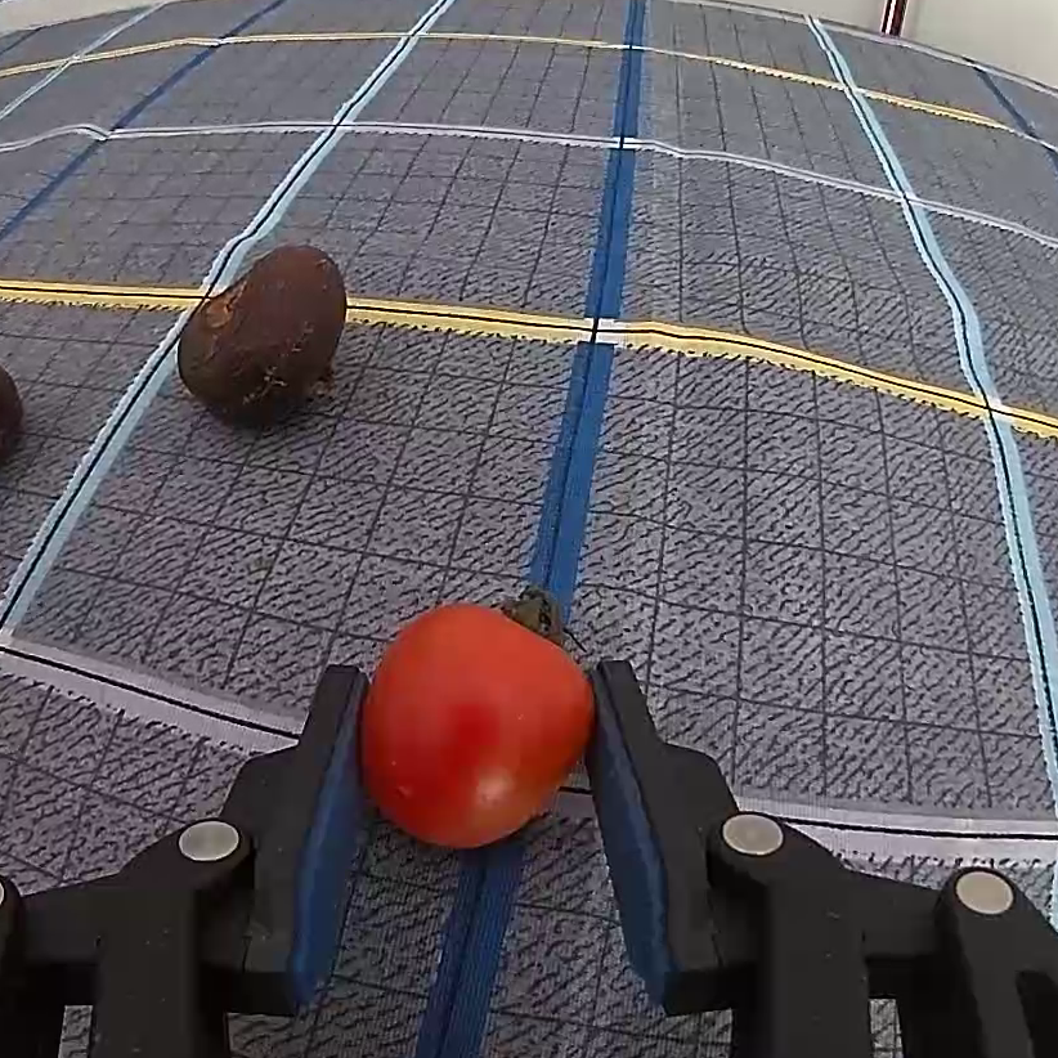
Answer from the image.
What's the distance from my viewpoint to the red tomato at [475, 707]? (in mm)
98
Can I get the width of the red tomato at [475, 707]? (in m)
0.029
